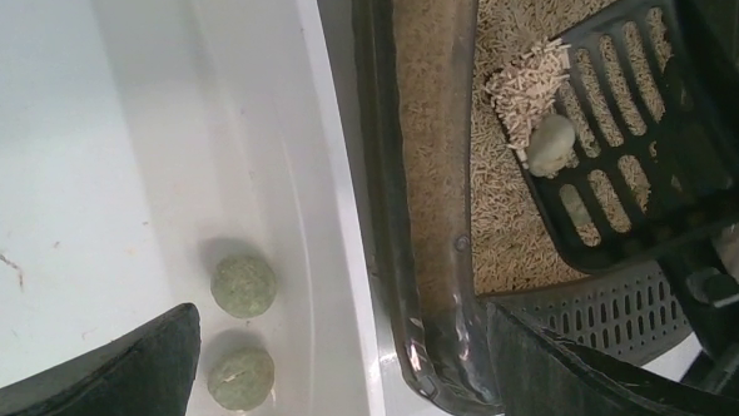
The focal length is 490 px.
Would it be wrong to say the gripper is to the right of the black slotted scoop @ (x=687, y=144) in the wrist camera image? yes
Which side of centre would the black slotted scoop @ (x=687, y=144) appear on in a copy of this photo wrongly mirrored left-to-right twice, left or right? right
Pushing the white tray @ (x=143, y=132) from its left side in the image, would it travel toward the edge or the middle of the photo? the middle
